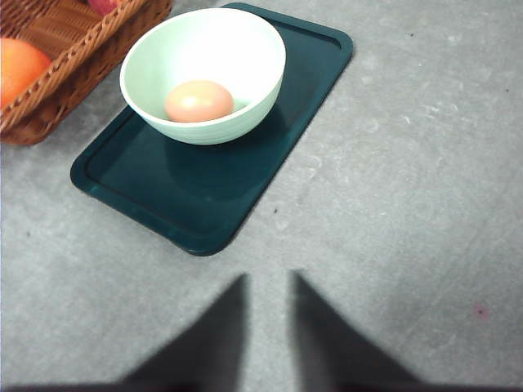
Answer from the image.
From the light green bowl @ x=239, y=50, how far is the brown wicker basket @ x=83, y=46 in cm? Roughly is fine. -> 13 cm
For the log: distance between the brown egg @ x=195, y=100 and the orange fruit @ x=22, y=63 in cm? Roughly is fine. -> 17 cm
